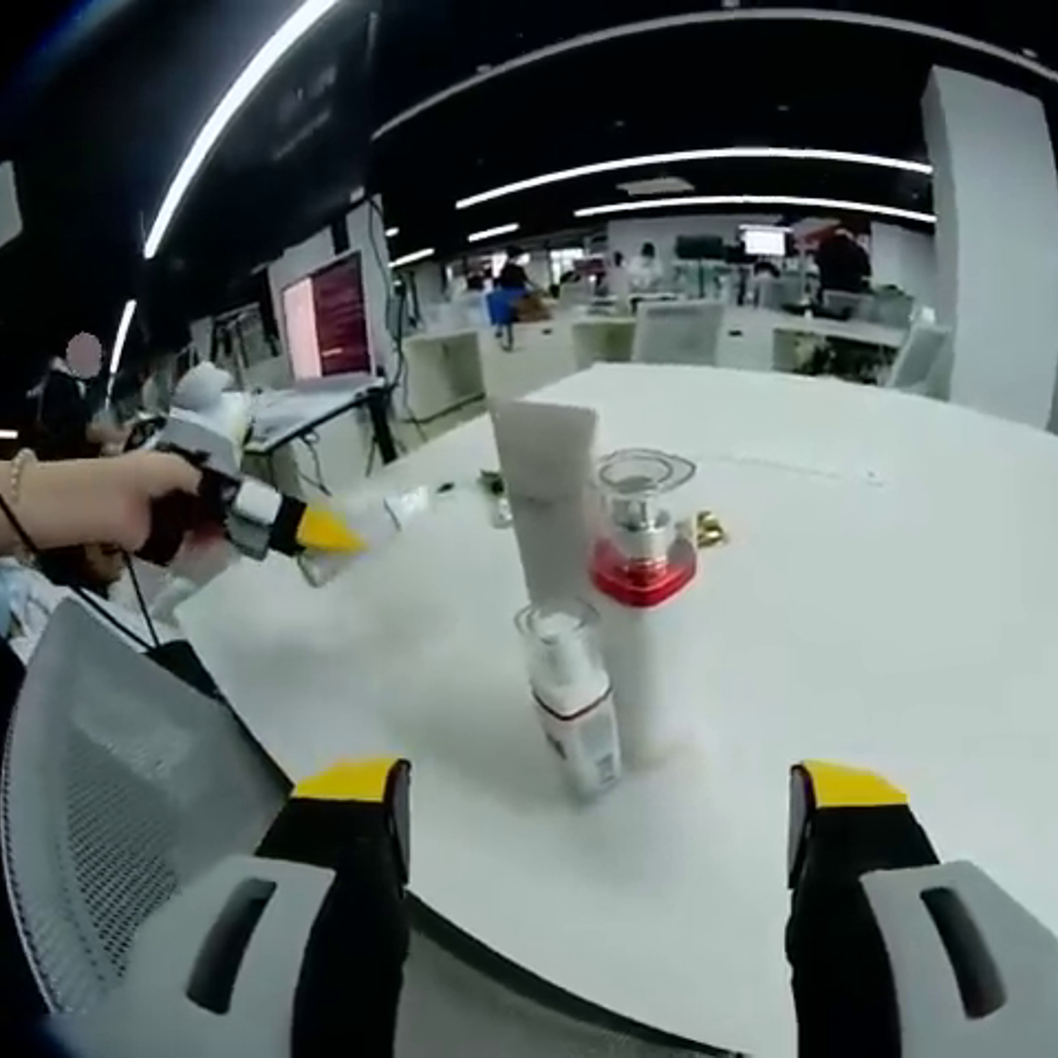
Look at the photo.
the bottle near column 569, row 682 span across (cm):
3.2
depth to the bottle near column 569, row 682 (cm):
17.7
